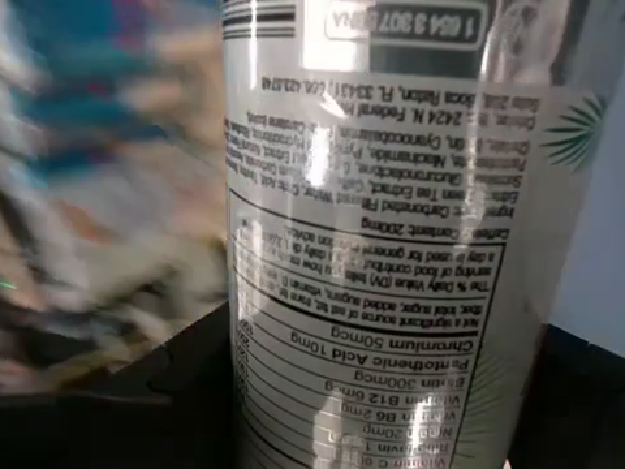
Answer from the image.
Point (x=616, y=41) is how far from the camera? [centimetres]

5.0cm

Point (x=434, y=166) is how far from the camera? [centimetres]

5.0cm

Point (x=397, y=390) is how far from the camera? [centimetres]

6.0cm

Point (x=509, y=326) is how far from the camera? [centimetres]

6.0cm

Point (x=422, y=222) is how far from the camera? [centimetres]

5.3cm

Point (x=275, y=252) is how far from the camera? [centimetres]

6.1cm

